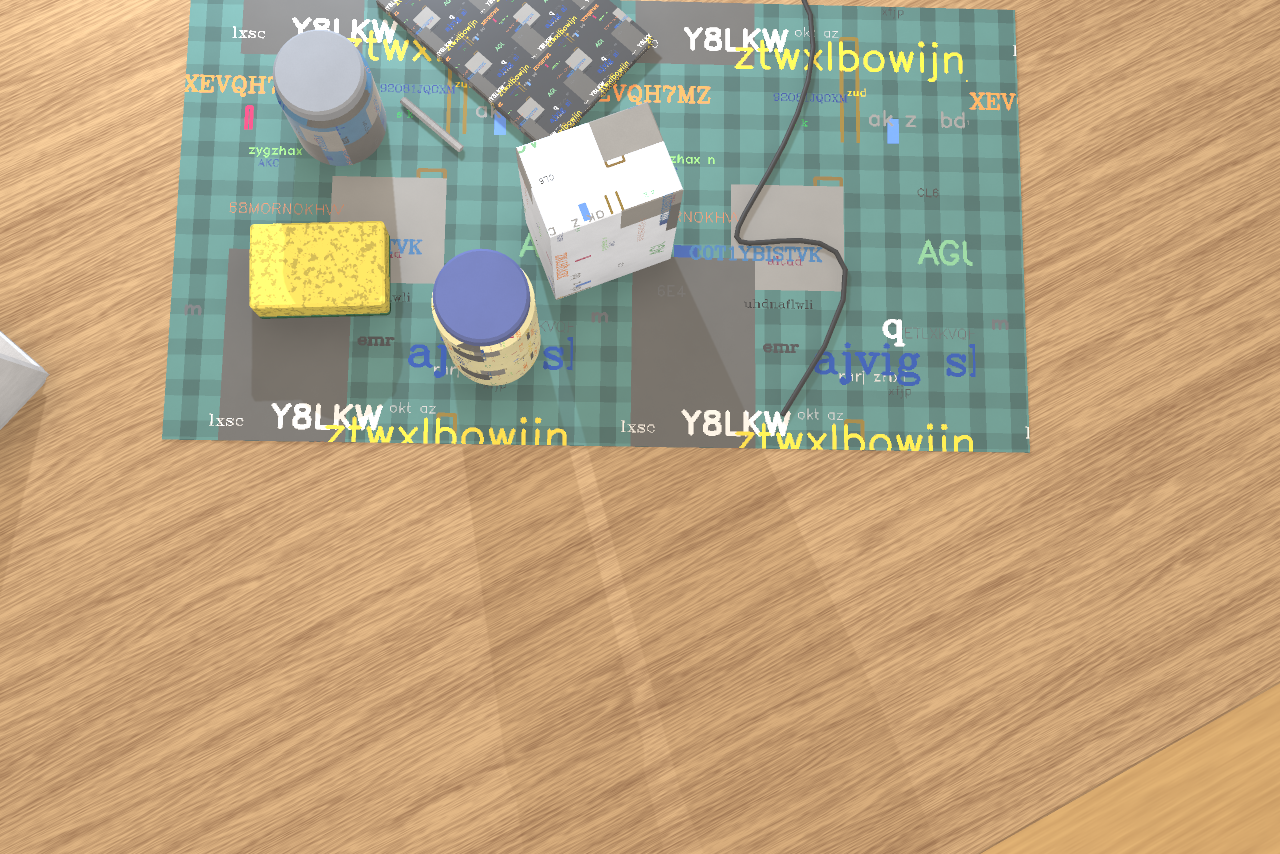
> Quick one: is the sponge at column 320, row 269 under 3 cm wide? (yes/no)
No.
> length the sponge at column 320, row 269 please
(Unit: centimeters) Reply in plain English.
Maybe 10.1 cm.
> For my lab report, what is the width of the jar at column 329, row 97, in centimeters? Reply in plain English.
Just about 6.7 cm.
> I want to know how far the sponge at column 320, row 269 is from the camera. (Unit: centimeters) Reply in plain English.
Depth: 107.6 cm.
